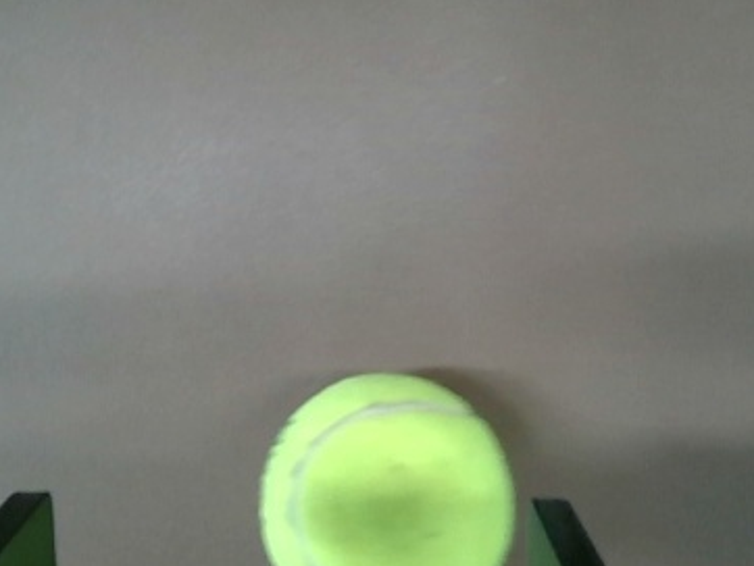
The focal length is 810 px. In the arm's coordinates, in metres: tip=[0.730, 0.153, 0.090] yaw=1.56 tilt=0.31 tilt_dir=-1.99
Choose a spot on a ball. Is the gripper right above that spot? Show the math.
Ball: pixel (388, 504)
Where the gripper would land: (359, 454)
Gap right in the image ≈ 0.008 m
Gap up in the image ≈ -0.013 m
Image right, in the arm's axes = (cos(yaw), sin(yaw)) = (cos(1.56), sin(1.56)) = (0.011, 1.000)
Image up, in the arm's axes = (-sin(yaw), cos(yaw)) = (-1.000, 0.011)
Move = gap right × image right + gap up × image up = 0.008 × (0.011, 1.000) + (-0.013) × (-1.000, 0.011) = (0.013, 0.008) m
New position = tip + move = (0.730, 0.153) + (0.013, 0.008) = (0.743, 0.161) m
Length of the move = √(0.013² + 0.008²) = 0.015 m
Lined up (within 0.02 m)? 0.015 < 0.02, so yes
